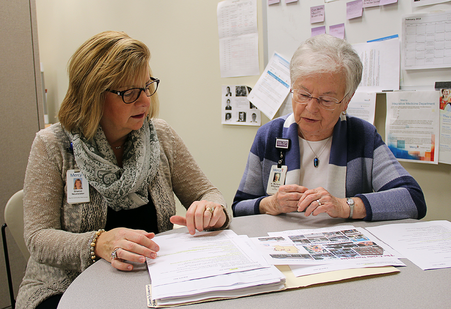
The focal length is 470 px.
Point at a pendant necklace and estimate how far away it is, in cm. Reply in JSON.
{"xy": [319, 154], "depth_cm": 129.9}
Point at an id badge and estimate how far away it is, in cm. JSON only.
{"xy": [77, 188], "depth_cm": 111.2}
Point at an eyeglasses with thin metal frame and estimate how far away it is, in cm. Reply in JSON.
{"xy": [320, 99], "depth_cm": 122.0}
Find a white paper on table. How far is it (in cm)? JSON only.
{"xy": [324, 247], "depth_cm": 95.8}
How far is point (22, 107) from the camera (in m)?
1.63
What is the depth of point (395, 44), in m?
1.44
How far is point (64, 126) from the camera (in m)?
1.15
